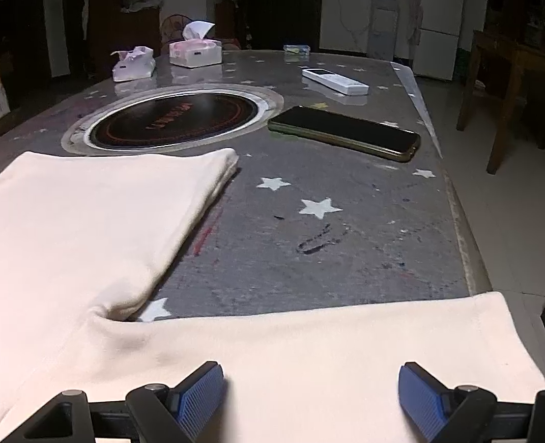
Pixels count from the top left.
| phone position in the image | column 343, row 132 |
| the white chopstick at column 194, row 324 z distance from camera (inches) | no white chopstick in this image |
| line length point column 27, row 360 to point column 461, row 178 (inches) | 81.9 |
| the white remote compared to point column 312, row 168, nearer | point column 312, row 168 |
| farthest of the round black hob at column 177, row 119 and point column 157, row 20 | point column 157, row 20 |
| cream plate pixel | no cream plate in view |
